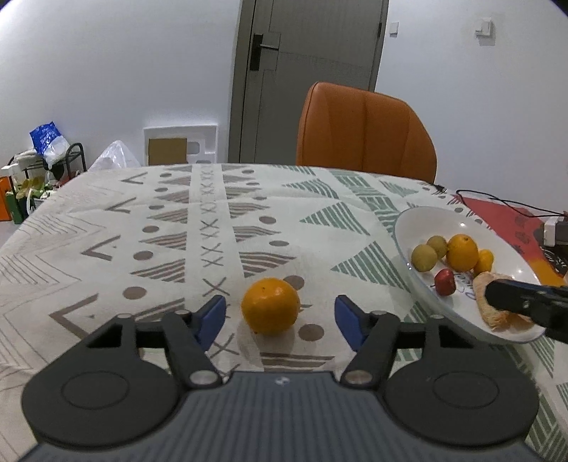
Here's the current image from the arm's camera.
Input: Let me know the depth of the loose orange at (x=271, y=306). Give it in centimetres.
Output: Maybe 16 centimetres.
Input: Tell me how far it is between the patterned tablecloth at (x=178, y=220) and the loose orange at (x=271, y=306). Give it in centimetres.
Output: 16 centimetres or so.
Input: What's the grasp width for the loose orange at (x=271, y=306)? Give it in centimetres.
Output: roughly 4 centimetres
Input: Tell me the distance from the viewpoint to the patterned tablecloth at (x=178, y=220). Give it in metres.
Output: Roughly 0.27 metres from the viewpoint.
